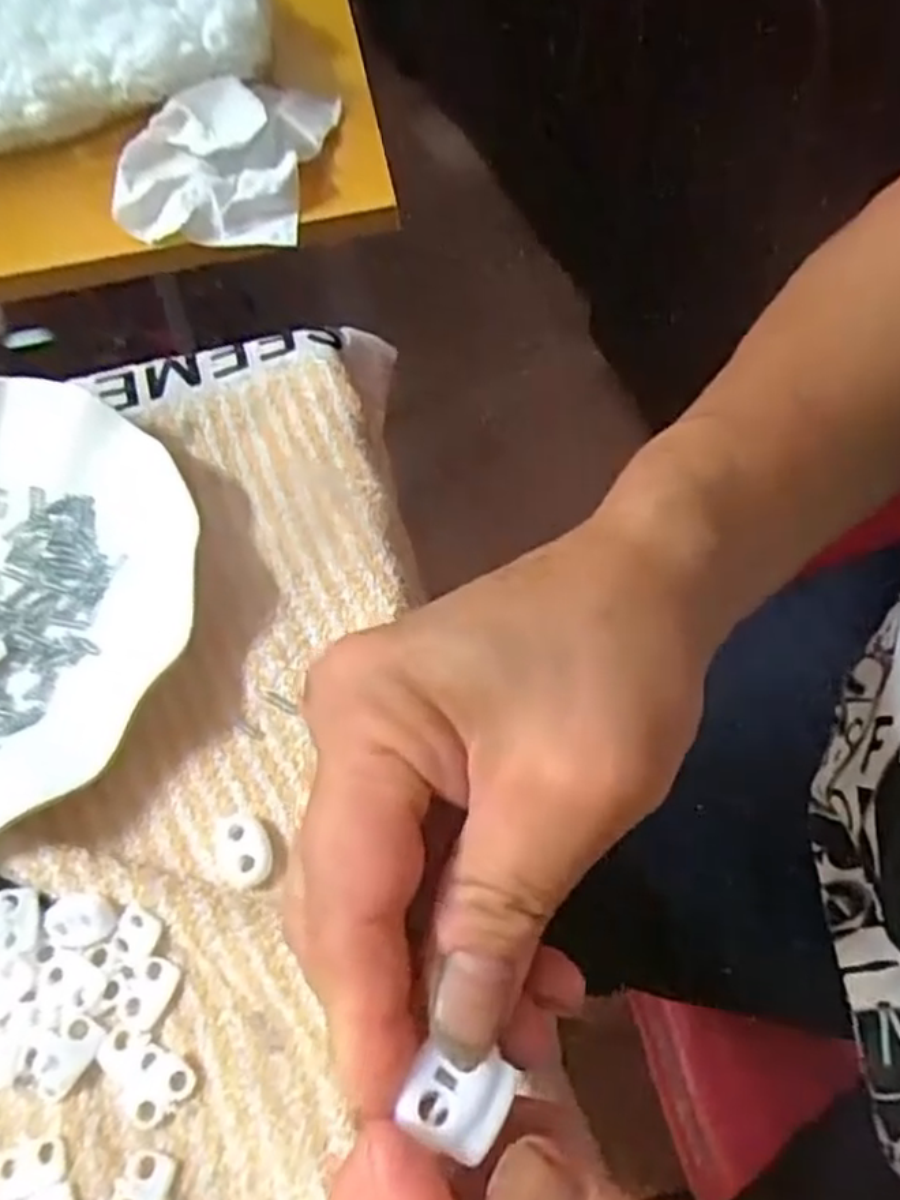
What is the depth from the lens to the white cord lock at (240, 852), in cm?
27.6
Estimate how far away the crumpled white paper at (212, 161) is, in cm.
43.3
